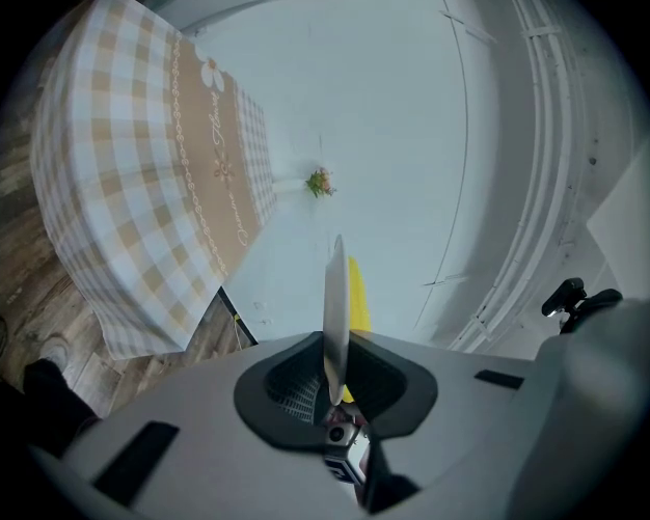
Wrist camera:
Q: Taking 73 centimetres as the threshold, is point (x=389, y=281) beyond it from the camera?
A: yes
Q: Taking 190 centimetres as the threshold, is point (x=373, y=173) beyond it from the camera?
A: no
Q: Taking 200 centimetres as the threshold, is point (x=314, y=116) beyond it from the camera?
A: no
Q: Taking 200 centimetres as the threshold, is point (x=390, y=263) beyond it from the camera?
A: no
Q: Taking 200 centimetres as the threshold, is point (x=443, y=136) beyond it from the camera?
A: no
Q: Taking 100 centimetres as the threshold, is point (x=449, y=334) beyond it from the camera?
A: yes
